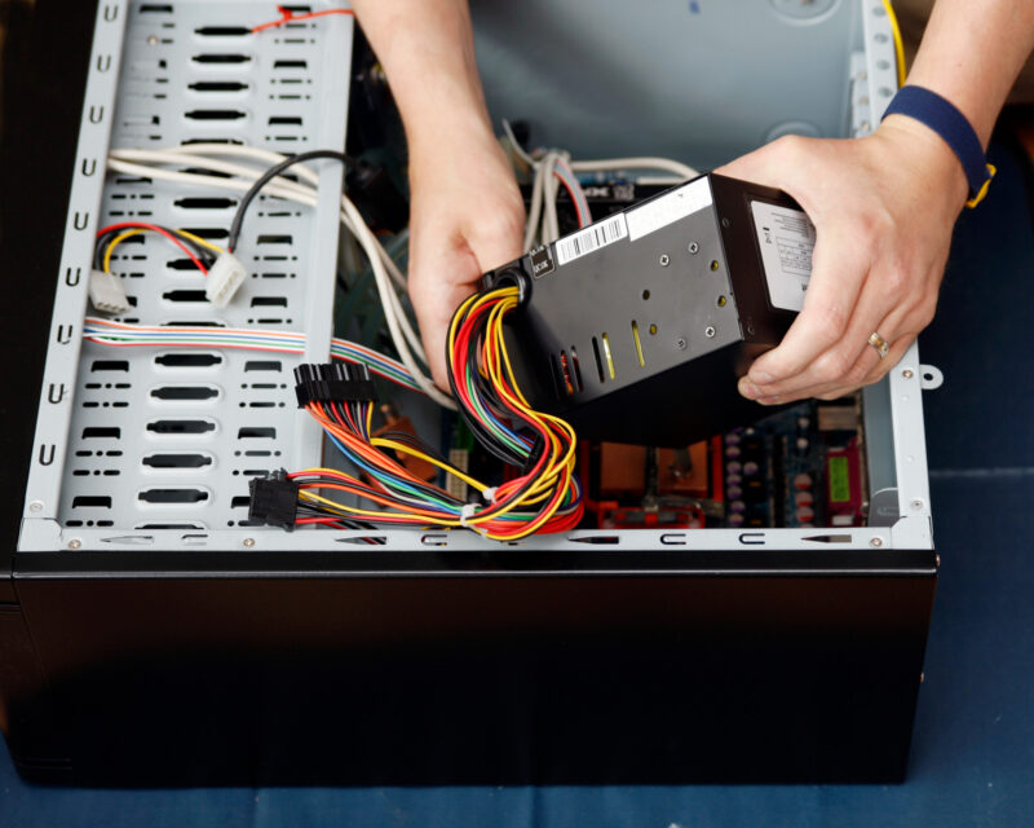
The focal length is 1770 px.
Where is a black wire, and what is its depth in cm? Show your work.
Position in the image: (269, 179)
Edges: (226, 242), (336, 150)
Apparent span = sqrt((336 - 226)^2 + (242 - 150)^2) = 143 px
True span ≈ 7.4 cm
Distance = focal length * true span / apparent span = 1770 * 7.4 / 143 = 91.6 cm
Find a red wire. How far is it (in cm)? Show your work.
Position in the image: (157, 230)
Edges: (109, 224), (207, 268)
Apparent span = sqrt((207 - 109)^2 + (268 - 224)^2) = 107 px
True span ≈ 5.6 cm
Distance = focal length * true span / apparent span = 1770 * 5.6 / 107 = 92.6 cm
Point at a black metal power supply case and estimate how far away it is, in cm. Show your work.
Position in the image: (661, 309)
Edges: (526, 392), (808, 221)
Apparent span = sqrt((808 - 526)^2 + (392 - 221)^2) = 330 px
True span ≈ 15.0 cm
Distance = focal length * true span / apparent span = 1770 * 15.0 / 330 = 80.5 cm
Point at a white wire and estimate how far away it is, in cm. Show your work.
Position in the image: (297, 196)
Edges: (111, 152), (453, 403)
Apparent span = sqrt((453 - 111)^2 + (403 - 152)^2) = 424 px
True span ≈ 22.2 cm
Distance = focal length * true span / apparent span = 1770 * 22.2 / 424 = 92.7 cm
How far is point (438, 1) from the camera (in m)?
0.949
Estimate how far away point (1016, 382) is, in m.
1.080
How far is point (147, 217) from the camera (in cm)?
93.4
